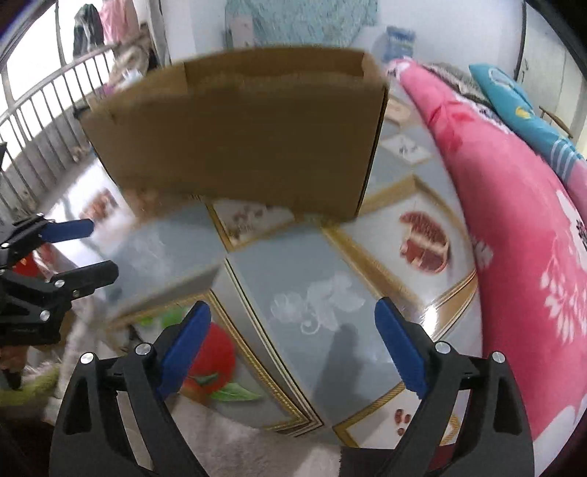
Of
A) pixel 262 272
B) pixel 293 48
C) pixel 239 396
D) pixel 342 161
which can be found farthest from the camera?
pixel 293 48

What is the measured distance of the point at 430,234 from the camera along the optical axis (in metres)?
0.166

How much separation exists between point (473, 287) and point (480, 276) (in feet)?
0.256

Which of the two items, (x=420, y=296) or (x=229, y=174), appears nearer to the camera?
(x=420, y=296)

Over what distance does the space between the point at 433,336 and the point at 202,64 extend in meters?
0.447

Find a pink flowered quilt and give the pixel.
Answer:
(513,220)

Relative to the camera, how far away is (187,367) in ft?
0.251

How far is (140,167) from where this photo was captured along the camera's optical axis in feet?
0.595

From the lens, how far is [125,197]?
0.702ft

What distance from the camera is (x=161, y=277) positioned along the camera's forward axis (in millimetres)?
153

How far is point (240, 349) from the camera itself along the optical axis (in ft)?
0.407

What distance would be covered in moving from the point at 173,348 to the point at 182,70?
1.339 feet

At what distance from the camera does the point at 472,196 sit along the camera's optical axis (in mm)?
221

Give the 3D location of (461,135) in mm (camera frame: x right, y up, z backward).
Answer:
(281, 177, -262)

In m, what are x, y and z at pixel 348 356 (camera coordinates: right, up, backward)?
(0.034, -0.068, -0.120)

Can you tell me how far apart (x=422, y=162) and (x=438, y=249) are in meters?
0.125

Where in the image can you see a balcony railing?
(43, 110)

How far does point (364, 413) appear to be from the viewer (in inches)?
3.86

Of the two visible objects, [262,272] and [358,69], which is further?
[358,69]
